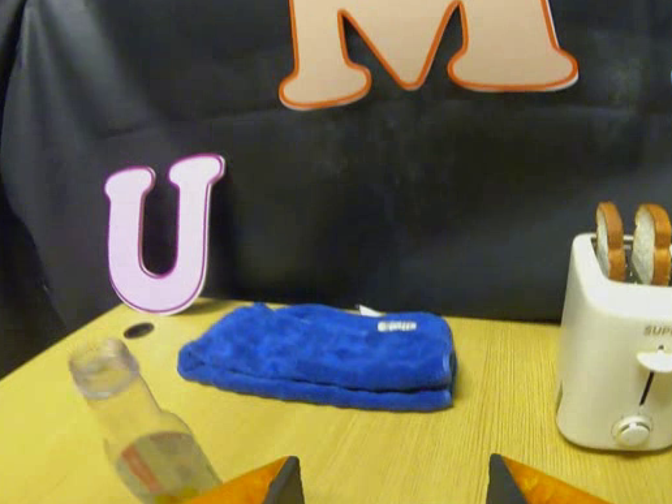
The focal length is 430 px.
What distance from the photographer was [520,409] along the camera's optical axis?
0.365 m

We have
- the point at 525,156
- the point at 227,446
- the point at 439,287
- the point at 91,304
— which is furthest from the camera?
the point at 91,304

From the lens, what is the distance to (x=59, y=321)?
0.686 m

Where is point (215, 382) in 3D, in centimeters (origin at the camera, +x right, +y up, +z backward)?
(-14.9, -17.1, -46.4)

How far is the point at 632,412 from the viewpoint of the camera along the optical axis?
0.247m

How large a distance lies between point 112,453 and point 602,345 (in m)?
0.340

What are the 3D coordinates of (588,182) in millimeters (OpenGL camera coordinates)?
(309, 106, -449)

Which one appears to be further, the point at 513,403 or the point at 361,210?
the point at 361,210

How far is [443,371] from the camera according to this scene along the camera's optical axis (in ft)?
1.269

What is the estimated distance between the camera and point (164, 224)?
2.283 feet

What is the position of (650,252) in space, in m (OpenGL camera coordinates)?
(0.285, 0.007, -0.305)

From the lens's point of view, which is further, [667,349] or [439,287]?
[439,287]

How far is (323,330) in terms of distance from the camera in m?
0.526

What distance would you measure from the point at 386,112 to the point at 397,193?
4.99 inches

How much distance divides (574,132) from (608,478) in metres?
0.438

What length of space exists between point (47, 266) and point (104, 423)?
24.19 inches

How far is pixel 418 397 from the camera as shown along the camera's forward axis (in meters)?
0.389

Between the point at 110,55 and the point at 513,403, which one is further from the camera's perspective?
the point at 110,55

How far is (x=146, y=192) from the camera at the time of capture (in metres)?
0.681

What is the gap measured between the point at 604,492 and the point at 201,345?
0.472 m

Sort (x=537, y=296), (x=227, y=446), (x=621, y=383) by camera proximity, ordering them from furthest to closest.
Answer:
(x=537, y=296) > (x=227, y=446) > (x=621, y=383)

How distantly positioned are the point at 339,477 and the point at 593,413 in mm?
227

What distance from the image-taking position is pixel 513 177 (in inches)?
19.29
